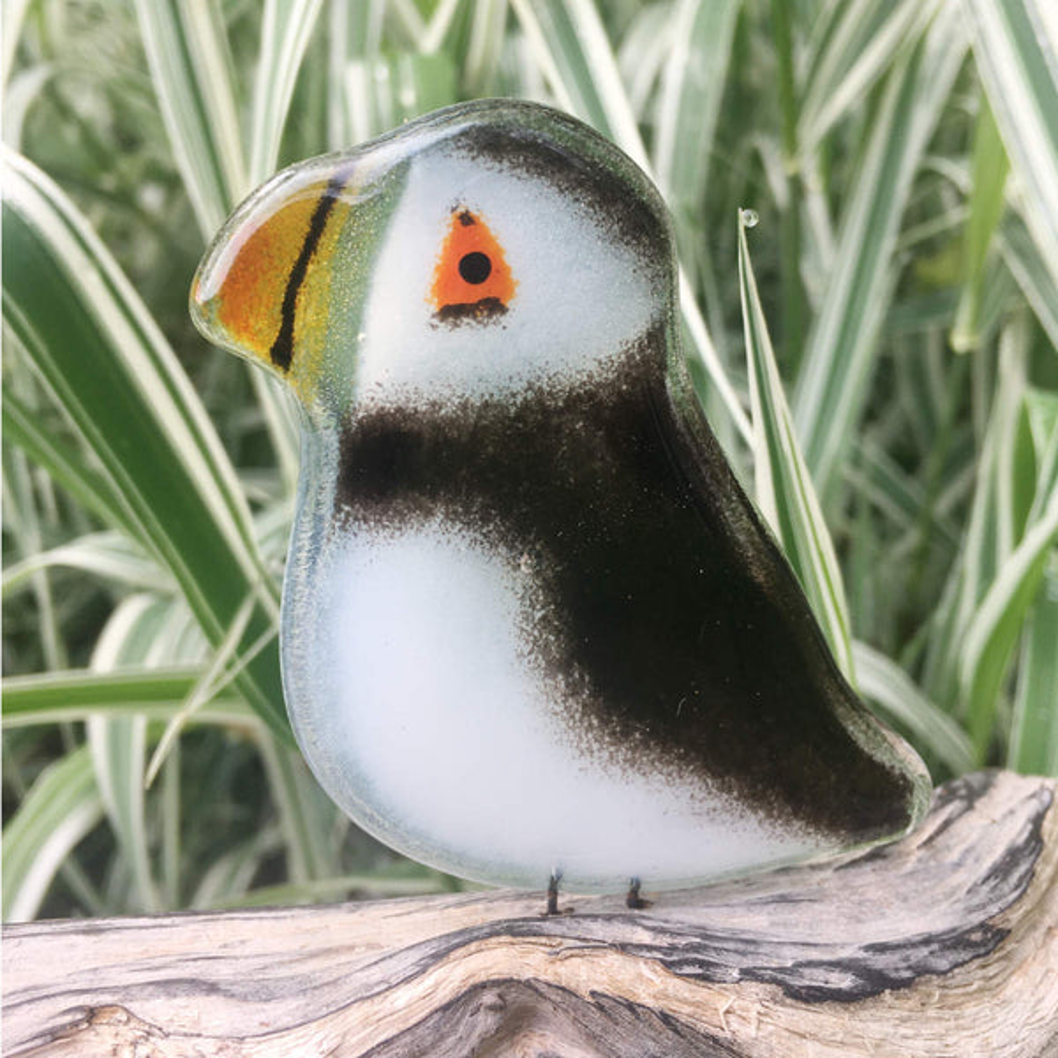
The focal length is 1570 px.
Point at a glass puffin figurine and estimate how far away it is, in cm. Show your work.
Pixel: (529, 524)
Endpoints: (353, 150), (699, 877)
Size in pixels = sqrt((699 - 353)^2 + (877 - 150)^2) = 805 px
Actual size: about 8.9 cm
Distance = focal length * actual size / size in pixels = 1570 * 8.9 / 805 = 17.4 cm
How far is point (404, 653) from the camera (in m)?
0.175
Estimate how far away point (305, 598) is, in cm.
17.7
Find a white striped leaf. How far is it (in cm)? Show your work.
Pixel: (789, 475)
Endpoints: (739, 221), (852, 679)
Size in pixels = sqrt((852 - 739)^2 + (679 - 221)^2) = 472 px
Actual size: about 6.5 cm
Distance = focal length * actual size / size in pixels = 1570 * 6.5 / 472 = 21.6 cm
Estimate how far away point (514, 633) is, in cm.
17.4
